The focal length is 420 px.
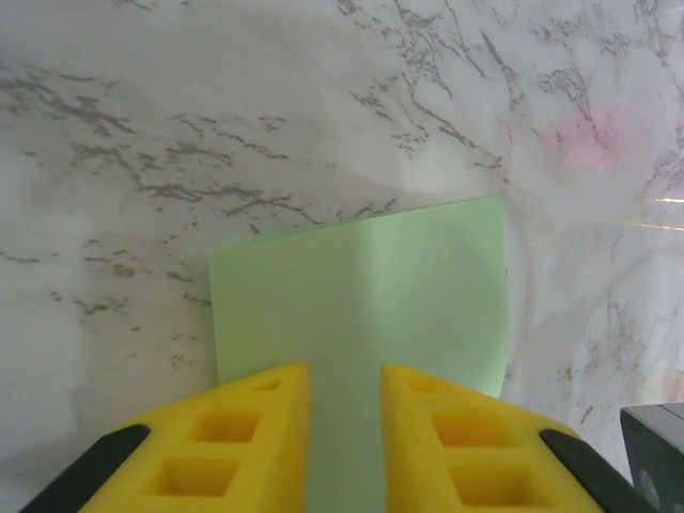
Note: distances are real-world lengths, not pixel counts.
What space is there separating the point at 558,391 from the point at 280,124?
0.176 metres

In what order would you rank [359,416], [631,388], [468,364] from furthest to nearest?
1. [631,388]
2. [468,364]
3. [359,416]

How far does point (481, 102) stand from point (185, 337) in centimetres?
10.1

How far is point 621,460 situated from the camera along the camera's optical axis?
0.886ft

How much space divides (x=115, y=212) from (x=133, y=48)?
25 millimetres

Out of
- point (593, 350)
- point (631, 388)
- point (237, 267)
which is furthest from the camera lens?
point (631, 388)

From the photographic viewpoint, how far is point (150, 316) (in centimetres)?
7.1

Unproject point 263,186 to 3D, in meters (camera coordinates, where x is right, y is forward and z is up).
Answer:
(-0.015, 0.081, 0.013)

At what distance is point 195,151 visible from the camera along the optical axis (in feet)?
0.236

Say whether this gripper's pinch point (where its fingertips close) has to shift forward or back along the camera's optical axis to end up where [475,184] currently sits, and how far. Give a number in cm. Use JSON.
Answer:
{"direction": "forward", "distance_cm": 2.9}

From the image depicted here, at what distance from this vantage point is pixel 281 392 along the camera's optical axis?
7.5 cm

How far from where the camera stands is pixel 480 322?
0.134 m

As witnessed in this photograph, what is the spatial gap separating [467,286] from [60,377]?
0.103 metres

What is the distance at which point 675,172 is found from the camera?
0.821 ft

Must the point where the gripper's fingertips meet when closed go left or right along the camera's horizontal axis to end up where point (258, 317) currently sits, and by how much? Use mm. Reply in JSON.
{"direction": "left", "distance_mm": 17}

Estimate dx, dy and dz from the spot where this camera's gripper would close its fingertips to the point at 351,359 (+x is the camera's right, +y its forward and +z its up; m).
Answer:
(0.002, 0.004, 0.005)

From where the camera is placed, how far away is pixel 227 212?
7.7cm

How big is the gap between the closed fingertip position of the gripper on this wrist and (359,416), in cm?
1.4

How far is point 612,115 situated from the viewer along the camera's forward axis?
7.08 inches

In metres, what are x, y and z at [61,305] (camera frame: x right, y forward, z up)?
(-0.042, 0.063, -0.008)

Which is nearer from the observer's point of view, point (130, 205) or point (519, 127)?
point (130, 205)

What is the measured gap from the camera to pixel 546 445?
5.9 cm

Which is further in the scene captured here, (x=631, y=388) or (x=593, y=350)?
(x=631, y=388)

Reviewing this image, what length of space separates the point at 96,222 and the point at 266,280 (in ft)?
0.103

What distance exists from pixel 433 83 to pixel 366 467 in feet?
0.329

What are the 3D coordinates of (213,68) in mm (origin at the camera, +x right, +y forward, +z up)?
(-22, 72, 32)
